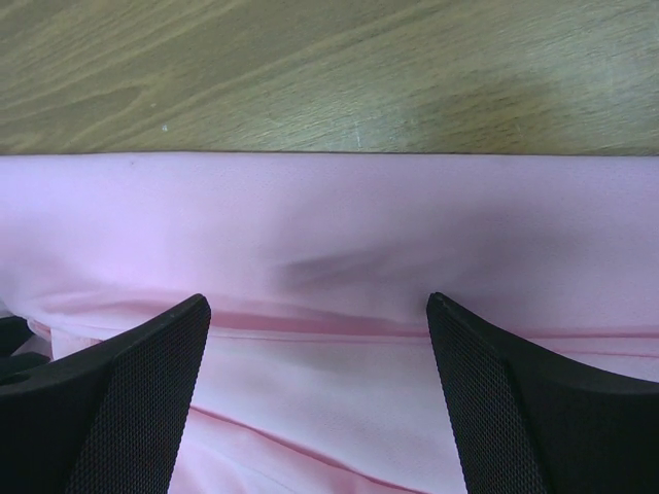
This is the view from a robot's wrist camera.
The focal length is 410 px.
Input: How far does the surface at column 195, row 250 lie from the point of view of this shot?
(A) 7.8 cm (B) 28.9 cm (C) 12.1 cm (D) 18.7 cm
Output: D
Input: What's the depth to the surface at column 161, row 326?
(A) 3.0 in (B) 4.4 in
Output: B
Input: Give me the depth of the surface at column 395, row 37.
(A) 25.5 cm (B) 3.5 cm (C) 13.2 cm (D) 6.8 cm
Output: C
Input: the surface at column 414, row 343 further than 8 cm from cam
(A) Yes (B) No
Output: A
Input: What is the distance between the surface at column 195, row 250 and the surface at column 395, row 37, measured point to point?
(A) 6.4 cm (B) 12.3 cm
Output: B
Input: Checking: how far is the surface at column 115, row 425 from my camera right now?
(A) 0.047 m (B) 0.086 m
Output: B
